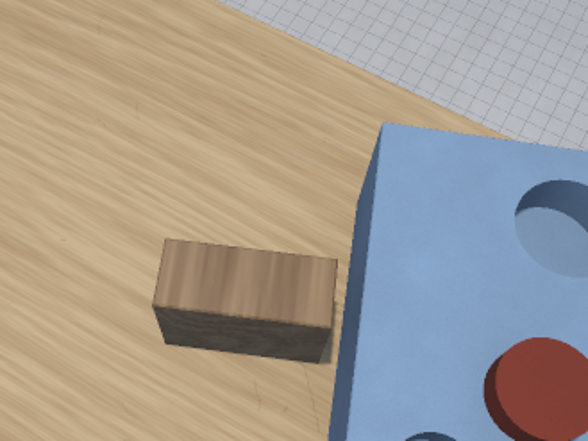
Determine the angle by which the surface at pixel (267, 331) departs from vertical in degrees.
about 0 deg
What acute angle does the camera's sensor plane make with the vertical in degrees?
about 62 deg
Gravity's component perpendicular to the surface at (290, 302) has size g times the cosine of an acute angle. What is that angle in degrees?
about 0 deg
